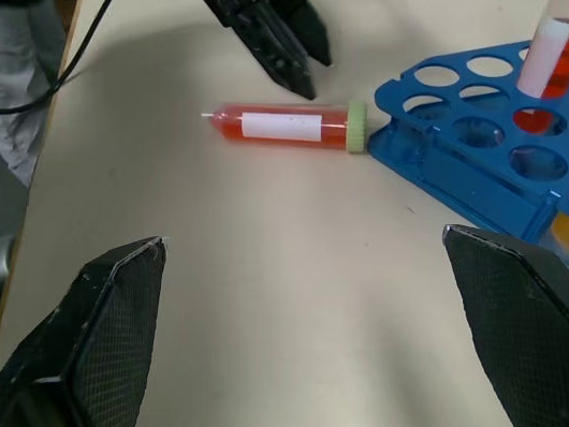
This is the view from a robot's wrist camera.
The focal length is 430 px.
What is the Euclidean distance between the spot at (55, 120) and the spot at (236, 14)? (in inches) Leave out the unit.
6.6

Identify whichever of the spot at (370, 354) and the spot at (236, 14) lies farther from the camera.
spot at (236, 14)

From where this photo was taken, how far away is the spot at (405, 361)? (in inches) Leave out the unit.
7.8

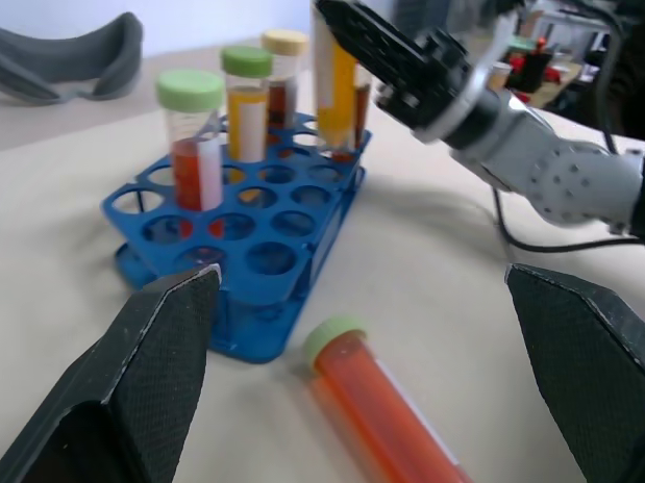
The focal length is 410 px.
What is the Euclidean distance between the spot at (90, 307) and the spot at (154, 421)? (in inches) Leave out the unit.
7.7

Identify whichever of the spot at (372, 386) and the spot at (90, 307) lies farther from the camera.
spot at (90, 307)

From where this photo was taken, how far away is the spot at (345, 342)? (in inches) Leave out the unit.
8.0

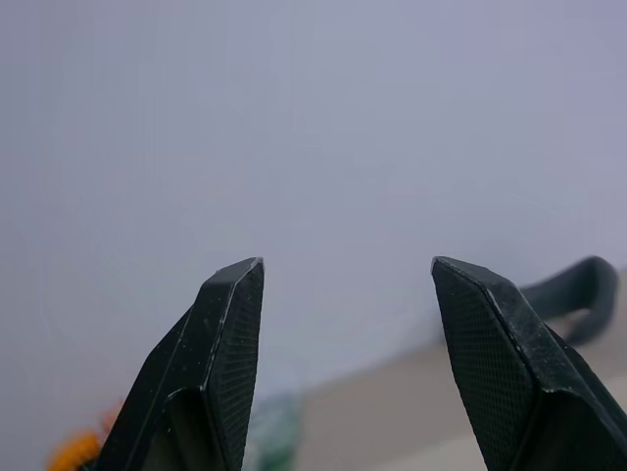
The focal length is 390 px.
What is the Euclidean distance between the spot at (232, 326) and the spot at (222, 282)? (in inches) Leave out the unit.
0.4

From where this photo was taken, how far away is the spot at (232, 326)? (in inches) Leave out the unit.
2.9

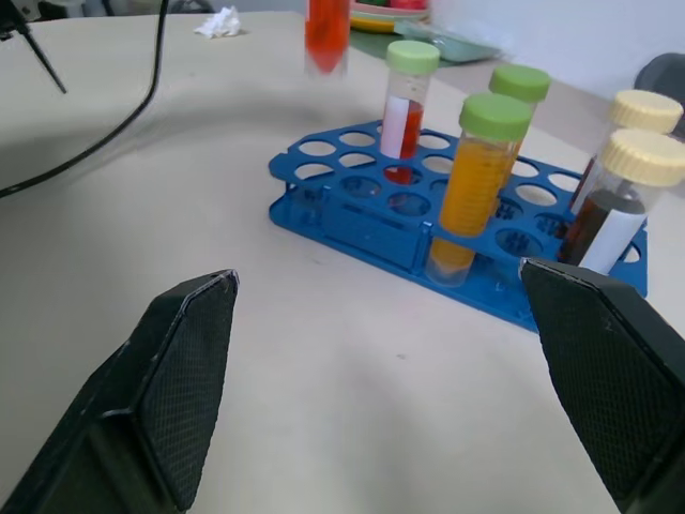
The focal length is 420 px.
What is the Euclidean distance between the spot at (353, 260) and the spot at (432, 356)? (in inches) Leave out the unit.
3.5

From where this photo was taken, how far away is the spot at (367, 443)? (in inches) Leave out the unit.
7.3

